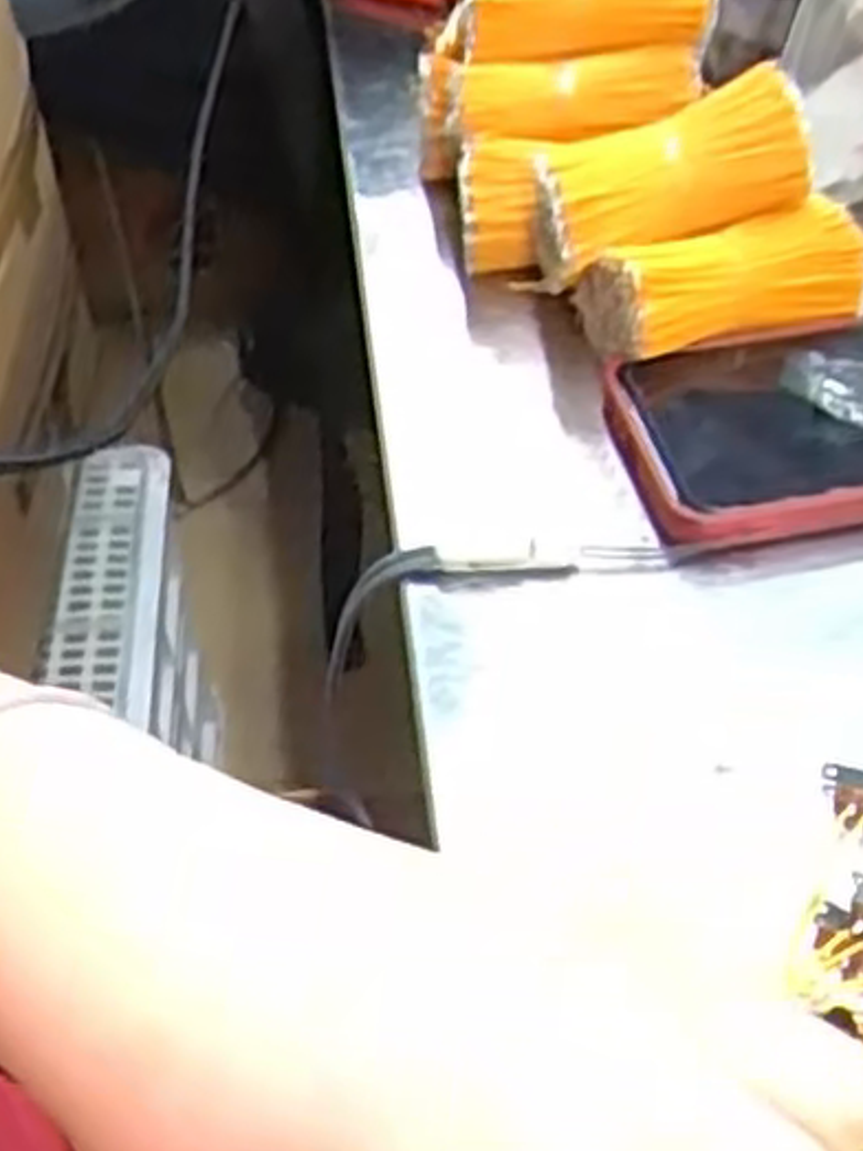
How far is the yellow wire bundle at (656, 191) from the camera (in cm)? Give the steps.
Opposite edges: (535, 226), (808, 125)
Actual span: about 9.0 cm
Span in the image = sqrt((808 - 535)^2 + (226 - 125)^2) = 291 px
Focal length: about 1480 px
Depth = focal length * actual span / span in the image = 1480 * 9.0 / 291 = 45.8 cm
